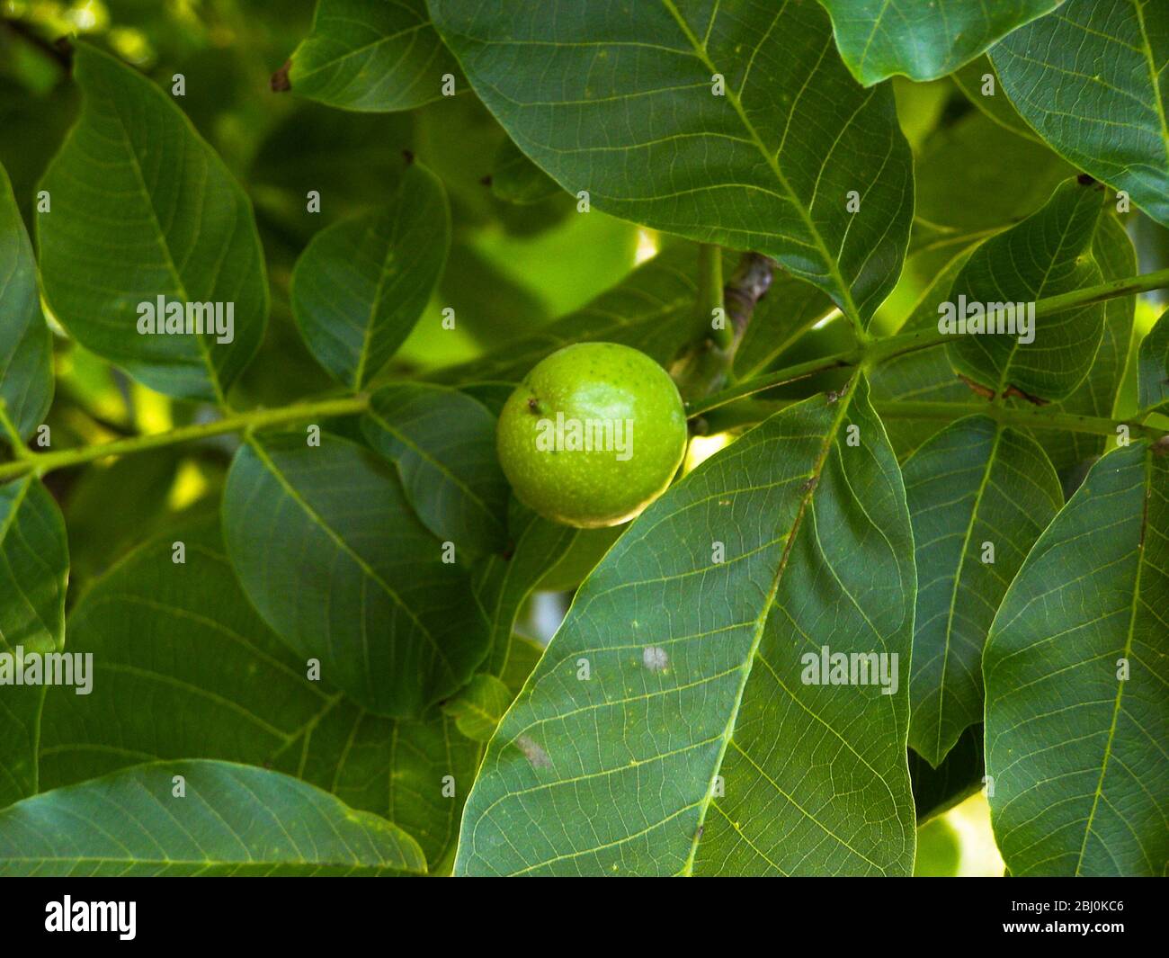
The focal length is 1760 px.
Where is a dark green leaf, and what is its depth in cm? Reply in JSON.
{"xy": [723, 678], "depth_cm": 30.1}
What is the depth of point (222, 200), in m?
0.364
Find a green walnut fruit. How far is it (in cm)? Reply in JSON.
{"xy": [593, 434], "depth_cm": 31.5}
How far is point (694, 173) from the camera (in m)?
0.312
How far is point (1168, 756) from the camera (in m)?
0.301
